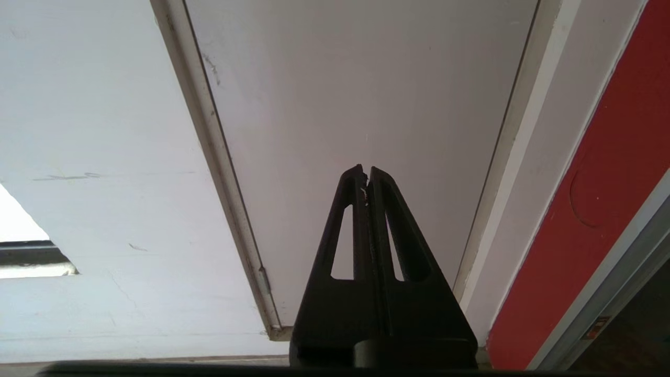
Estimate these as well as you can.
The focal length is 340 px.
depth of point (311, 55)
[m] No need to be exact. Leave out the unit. 0.53
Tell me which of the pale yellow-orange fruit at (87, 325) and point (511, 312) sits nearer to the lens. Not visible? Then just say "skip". skip
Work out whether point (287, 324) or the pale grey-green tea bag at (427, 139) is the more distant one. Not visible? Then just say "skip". skip
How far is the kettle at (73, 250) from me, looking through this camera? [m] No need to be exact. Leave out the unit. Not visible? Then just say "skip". skip
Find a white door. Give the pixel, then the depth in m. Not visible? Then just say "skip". (367, 79), 0.56 metres
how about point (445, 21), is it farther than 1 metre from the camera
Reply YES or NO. NO
